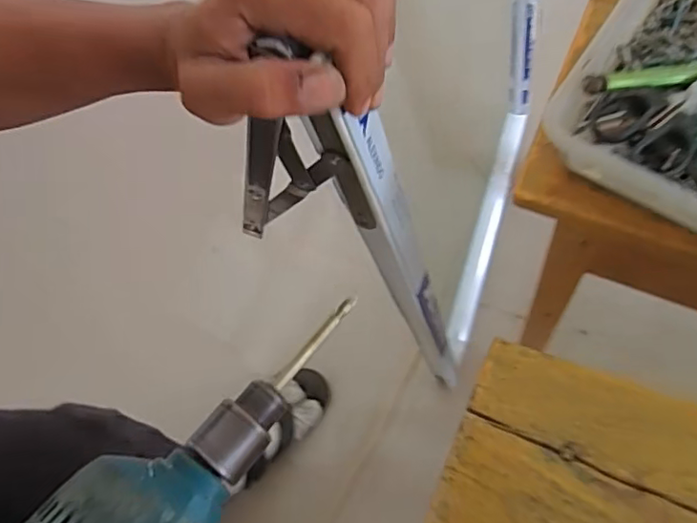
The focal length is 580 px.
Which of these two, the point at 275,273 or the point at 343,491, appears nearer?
the point at 343,491

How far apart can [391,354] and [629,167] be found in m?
0.801

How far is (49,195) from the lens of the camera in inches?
60.46

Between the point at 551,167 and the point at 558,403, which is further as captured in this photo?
the point at 551,167

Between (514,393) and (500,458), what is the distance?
34mm

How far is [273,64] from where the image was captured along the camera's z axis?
0.774 ft

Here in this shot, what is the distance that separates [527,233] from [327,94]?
3.046ft

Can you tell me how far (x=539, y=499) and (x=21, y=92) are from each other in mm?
337

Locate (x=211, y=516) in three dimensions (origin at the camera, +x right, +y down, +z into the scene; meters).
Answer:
(-0.061, 0.117, 0.298)

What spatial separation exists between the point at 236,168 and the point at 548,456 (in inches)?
55.36

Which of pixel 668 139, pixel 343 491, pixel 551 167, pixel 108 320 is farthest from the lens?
pixel 108 320

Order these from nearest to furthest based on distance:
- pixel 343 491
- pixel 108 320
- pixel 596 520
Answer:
pixel 596 520
pixel 343 491
pixel 108 320

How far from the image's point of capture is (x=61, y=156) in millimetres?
1526

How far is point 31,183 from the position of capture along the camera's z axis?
152.2 centimetres

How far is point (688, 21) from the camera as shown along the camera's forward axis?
39.2 cm

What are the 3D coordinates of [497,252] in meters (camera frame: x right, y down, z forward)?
(0.300, -0.021, 1.129)

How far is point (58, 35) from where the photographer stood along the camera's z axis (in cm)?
30.3

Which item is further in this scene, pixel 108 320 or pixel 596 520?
pixel 108 320

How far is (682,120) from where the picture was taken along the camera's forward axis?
32.3 centimetres

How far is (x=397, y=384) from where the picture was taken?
1.051 metres

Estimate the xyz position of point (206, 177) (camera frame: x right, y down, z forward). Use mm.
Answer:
(-370, -234, 1594)

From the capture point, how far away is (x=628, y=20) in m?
0.359

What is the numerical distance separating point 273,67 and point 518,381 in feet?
0.686
